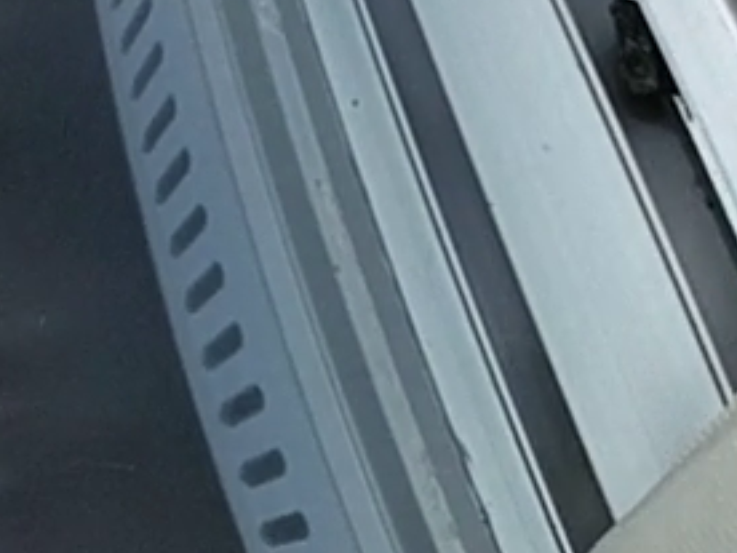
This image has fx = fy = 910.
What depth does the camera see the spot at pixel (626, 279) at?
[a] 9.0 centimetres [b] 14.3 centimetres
[a] 9.0 centimetres
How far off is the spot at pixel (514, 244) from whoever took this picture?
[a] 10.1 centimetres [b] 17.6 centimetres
[a] 10.1 centimetres
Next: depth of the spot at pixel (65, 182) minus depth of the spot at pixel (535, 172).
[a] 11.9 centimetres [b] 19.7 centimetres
[a] 11.9 centimetres
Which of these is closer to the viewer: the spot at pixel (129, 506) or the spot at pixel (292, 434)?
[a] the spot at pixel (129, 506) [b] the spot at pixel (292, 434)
[b] the spot at pixel (292, 434)
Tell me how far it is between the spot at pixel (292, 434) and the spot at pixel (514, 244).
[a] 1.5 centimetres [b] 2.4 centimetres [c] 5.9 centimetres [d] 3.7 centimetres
[c] 5.9 centimetres
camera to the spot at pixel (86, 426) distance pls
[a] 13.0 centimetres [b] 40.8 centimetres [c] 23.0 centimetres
[c] 23.0 centimetres
